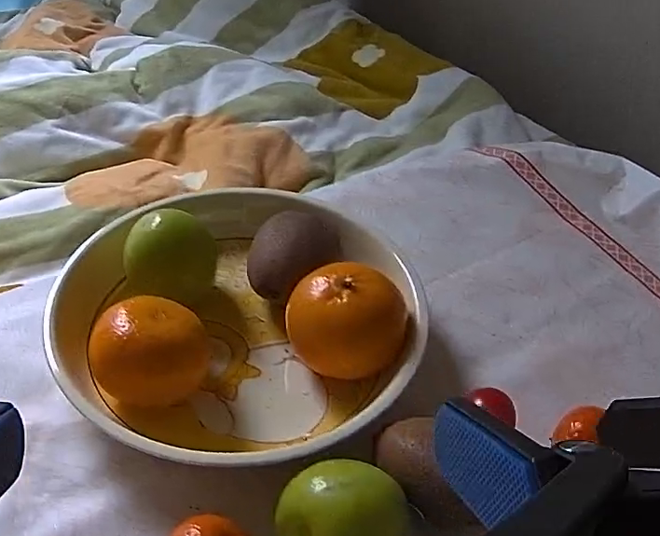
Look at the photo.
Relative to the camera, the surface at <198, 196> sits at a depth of 424 mm.
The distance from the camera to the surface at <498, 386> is 368 mm.
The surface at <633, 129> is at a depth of 986 mm.
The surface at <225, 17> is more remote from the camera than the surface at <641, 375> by 727 mm.
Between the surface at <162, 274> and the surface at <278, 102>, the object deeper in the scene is the surface at <278, 102>.
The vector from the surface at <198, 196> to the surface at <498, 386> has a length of 212 mm.
